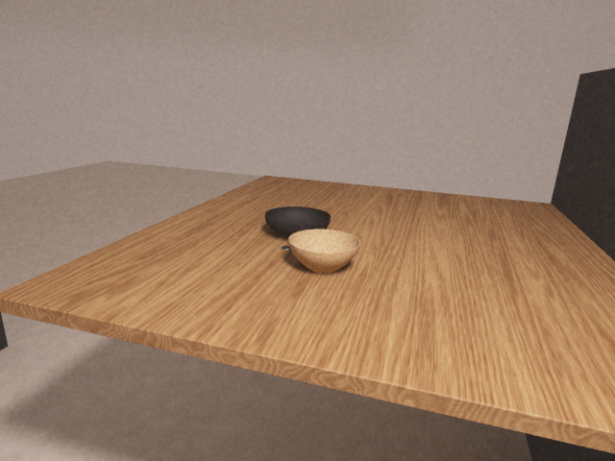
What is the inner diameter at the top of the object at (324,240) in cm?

14.4 cm

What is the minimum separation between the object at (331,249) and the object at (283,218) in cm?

5.9 cm

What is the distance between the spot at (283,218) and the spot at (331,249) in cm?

24.6 cm

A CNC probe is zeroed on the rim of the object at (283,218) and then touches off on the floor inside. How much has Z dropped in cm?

5.1 cm

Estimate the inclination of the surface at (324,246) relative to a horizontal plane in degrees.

50 deg

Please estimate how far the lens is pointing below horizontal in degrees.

18 deg

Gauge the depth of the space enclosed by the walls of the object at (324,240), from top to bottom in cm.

6.0 cm

